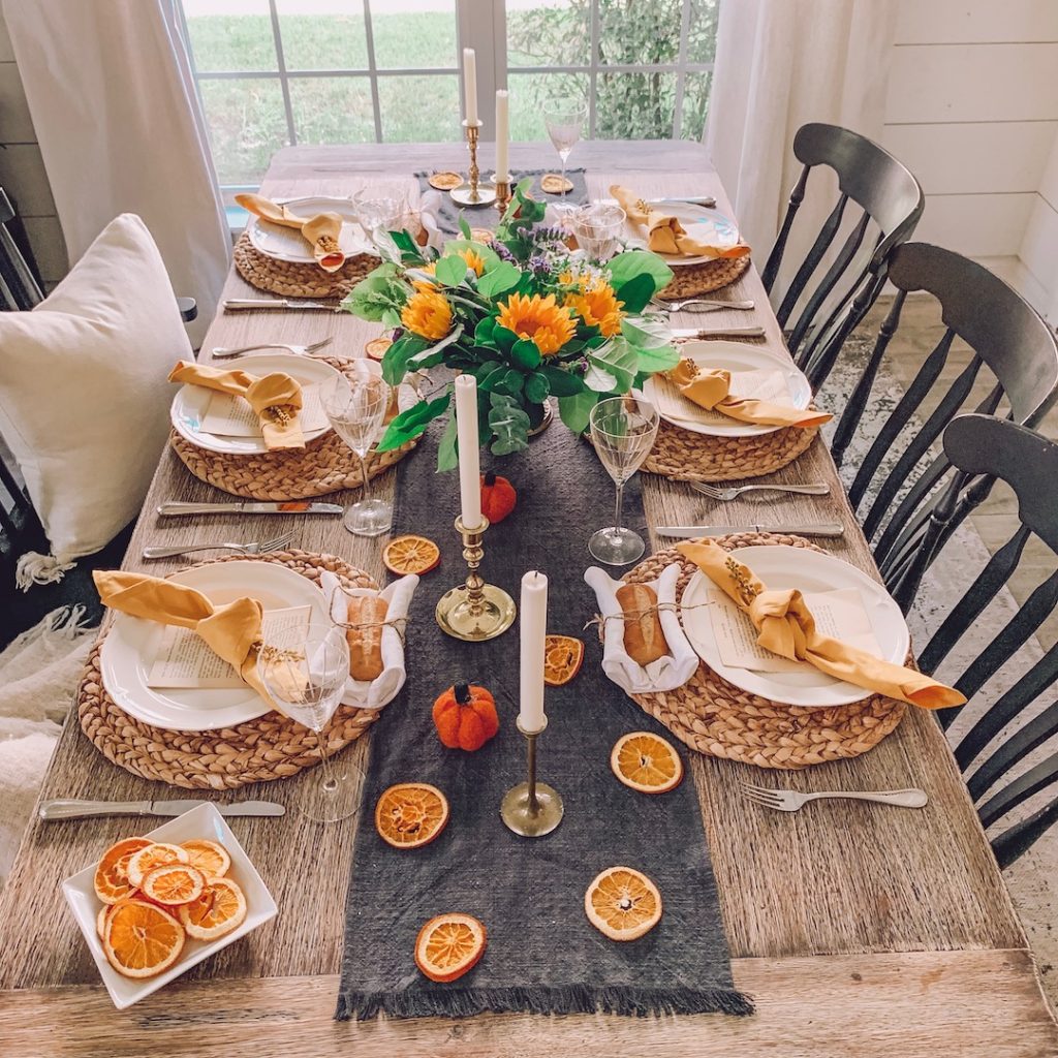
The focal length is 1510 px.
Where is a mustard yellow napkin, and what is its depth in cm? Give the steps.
Location: (803, 635)
Edge pixels: (676, 549), (962, 704)
Size in pixels = √((962 − 676)² + (704 − 549)²) = 325 px
True size ≈ 36.5 cm
Depth = focal length × true size / size in pixels = 1510 × 36.5 / 325 = 169.6 cm
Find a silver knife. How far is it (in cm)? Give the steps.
Location: (152, 808)
Edge pixels: (40, 808), (283, 808)
Size in pixels = 283 − 40 = 243 px
True size ≈ 25.3 cm
Depth = focal length × true size / size in pixels = 1510 × 25.3 / 243 = 157.2 cm
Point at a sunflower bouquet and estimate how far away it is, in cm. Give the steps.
Location: (514, 325)
Edge pixels: (348, 310), (662, 325)
Size in pixels = √((662 − 348)² + (325 − 310)²) = 314 px
True size ≈ 38.6 cm
Depth = focal length × true size / size in pixels = 1510 × 38.6 / 314 = 185.6 cm
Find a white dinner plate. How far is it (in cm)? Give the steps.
Location: (805, 580)
Edge pixels: (682, 616), (909, 632)
Size in pixels = √((909 − 682)² + (632 − 616)²) = 228 px
True size ≈ 26.5 cm
Depth = focal length × true size / size in pixels = 1510 × 26.5 / 228 = 175.5 cm
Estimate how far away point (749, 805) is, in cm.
159.9
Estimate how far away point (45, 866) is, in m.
1.540
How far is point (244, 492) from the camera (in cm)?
196.6
